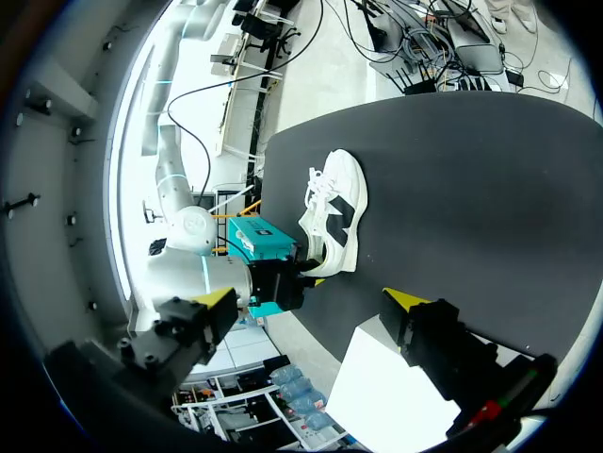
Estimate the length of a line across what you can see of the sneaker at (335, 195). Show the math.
True size ≈ 28.6 cm
Opposite edges: (321, 277), (344, 150)
Size in the image = sqrt((344 - 321)^2 + (277 - 150)^2) = 129 px
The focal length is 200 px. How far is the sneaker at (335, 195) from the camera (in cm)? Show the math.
Depth = focal length * true size / size in the image = 200 * 28.6 / 129 = 44.3 cm
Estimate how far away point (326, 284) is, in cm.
54.6
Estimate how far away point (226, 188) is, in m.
3.176
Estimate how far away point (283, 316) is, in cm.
254.5
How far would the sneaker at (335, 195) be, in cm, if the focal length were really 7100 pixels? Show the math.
Depth = focal length * true size / size in the image = 7100 * 28.6 / 129 = 1574.1 cm
